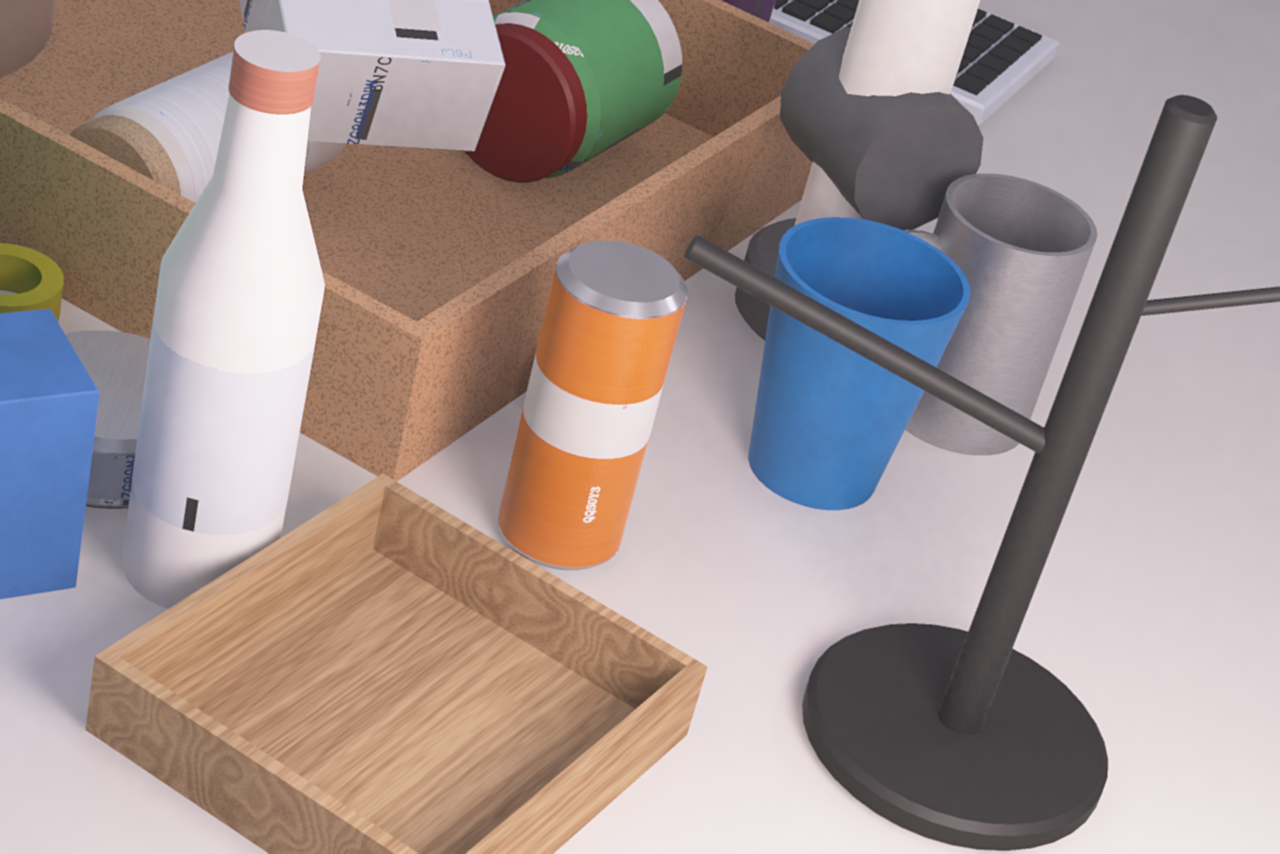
The depth of the mug at (1004, 299) is 116.8 cm.
From the lens, the tray at (394, 691) is about 98.6 cm away.
From where the picture was taken, the can at (590, 403) is about 102.4 cm away.
